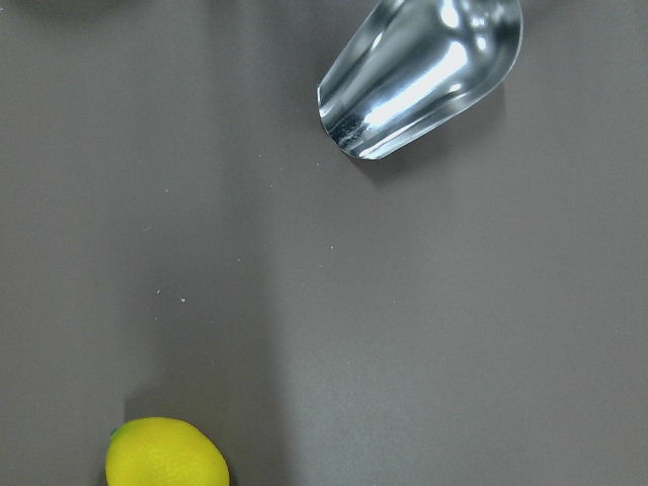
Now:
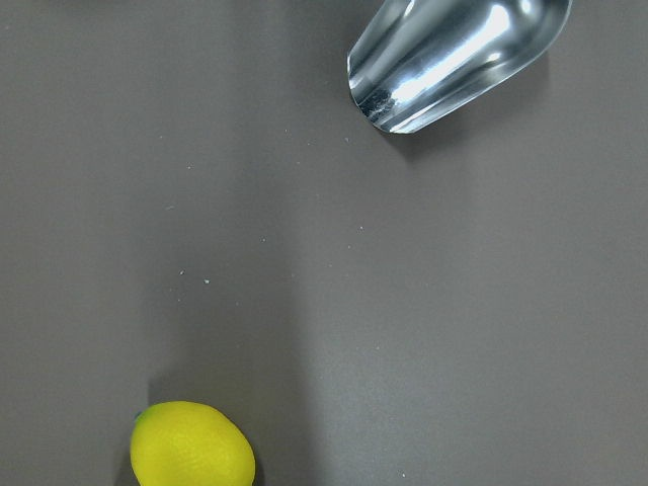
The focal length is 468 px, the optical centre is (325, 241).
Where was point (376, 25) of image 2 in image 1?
[345, 58]
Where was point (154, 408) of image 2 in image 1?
[130, 424]
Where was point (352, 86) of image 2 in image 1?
[323, 115]
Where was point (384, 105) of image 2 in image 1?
[352, 133]
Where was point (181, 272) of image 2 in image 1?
[158, 291]
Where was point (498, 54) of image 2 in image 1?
[459, 85]
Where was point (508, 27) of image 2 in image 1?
[466, 62]
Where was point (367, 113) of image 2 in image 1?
[336, 140]
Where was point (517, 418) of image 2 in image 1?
[481, 429]
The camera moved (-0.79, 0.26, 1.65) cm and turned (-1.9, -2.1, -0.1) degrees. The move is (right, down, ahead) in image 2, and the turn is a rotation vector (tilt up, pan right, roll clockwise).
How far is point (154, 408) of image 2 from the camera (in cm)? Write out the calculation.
Same point in image 1: (130, 424)
Lens distortion: small
Without the rotation = (130, 424) rotated by (1.9, 2.1, 0.1) degrees = (152, 404)
Parallax in y = 404 - 408 = -4 px, too small to triangulate
Estimated depth ≈ 31.7 cm
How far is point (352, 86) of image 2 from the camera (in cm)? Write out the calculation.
Same point in image 1: (323, 115)
Lens distortion: small
Without the rotation = (323, 115) rotated by (1.9, 2.1, 0.1) degrees = (340, 98)
Parallax in x = 340 - 352 = -12 px
Pixels from centre = 340 - 325 = 15 px
Depth = (focal length · move right - pixels from centre · move ahead) / parallax = (468 · (-0.79) - 15 · 1.65) / (-12) = (-369.72 - 24.75) / (-12) = -394.47 / (-12) = 32.9 cm
